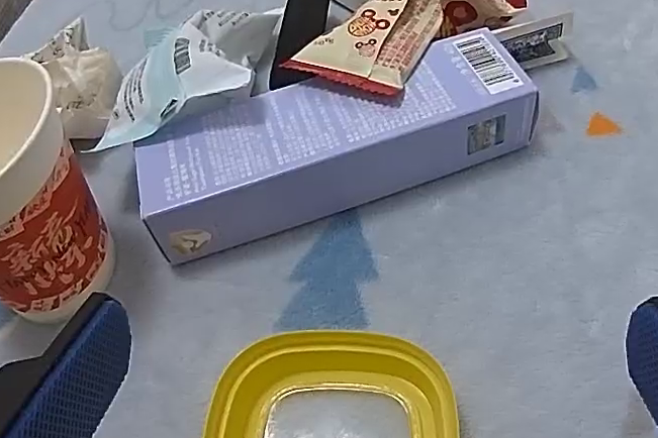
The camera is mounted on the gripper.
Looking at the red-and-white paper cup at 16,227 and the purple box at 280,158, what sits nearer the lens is the red-and-white paper cup.
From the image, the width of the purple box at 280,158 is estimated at 4.9 cm.
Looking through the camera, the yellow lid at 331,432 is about 17.2 cm away.
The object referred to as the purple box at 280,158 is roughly 14.7 cm long.
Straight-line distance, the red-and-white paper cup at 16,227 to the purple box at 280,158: 9.2 cm.
